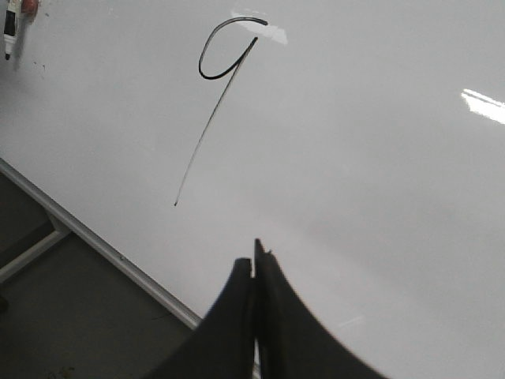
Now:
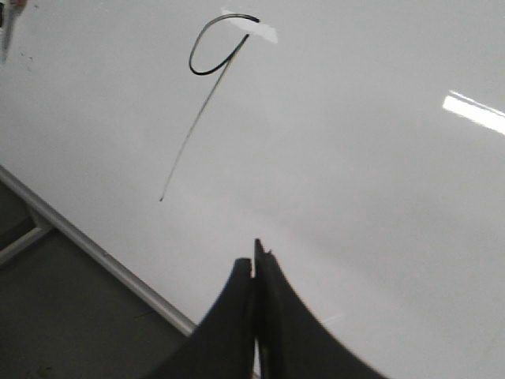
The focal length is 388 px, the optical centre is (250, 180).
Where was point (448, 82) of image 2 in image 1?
[462, 80]
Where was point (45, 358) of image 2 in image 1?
[65, 357]
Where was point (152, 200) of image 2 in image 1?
[166, 204]
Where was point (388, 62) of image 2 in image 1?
[400, 61]
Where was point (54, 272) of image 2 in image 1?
[73, 273]
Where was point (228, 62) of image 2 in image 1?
[238, 66]
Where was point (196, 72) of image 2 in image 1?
[206, 76]
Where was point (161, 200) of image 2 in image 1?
[175, 204]
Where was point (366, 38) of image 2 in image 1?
[377, 37]
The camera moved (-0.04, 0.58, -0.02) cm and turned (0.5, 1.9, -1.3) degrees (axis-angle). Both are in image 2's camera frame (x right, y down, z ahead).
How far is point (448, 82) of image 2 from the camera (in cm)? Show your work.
Match in image 1: (462, 80)
Lens distortion: small
With the camera's turn undone = (462, 80) rotated by (-0.5, -1.9, 1.3) degrees = (447, 90)
Disparity in y = 90 − 82 = 8 px, too small to triangulate
Estimated depth ≈ 27.2 cm
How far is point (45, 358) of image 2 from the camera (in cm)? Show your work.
Match in image 1: (65, 357)
Lens distortion: small
With the camera's turn undone = (65, 357) rotated by (-0.5, -1.9, 1.3) degrees = (44, 360)
Disparity in y = 360 − 358 = 2 px, too small to triangulate
Estimated depth ≈ 100.2 cm
